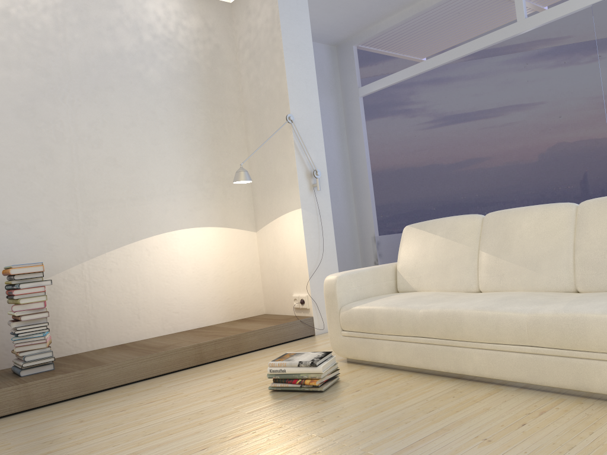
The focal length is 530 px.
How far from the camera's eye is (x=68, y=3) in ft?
13.5

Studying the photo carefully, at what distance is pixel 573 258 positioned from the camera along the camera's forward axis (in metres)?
2.81

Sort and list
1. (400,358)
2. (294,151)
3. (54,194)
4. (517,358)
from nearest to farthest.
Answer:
1. (517,358)
2. (400,358)
3. (54,194)
4. (294,151)

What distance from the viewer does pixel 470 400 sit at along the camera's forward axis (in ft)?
7.80

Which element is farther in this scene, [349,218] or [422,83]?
[422,83]

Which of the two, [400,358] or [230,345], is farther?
[230,345]

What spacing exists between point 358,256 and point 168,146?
148 inches

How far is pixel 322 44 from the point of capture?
7.49 metres

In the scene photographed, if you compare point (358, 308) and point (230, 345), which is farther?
point (230, 345)

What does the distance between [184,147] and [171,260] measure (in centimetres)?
100

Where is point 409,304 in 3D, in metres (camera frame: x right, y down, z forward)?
(0.61, 0.44, 3.00)

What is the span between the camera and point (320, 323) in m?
4.49

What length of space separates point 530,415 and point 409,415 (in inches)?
19.0

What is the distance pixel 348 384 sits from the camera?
285 cm

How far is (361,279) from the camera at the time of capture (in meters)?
3.52

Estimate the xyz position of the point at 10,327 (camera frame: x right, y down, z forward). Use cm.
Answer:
(-203, 69, 365)

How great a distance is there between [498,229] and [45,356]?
2938mm

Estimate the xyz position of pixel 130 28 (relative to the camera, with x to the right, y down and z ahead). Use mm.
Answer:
(-1451, -1670, 4415)

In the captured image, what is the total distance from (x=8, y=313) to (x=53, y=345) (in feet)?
1.55

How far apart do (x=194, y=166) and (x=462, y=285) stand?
8.41ft

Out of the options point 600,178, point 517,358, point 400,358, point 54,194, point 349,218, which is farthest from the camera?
point 600,178

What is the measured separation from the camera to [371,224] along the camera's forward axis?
735cm

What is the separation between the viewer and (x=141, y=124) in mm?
4391
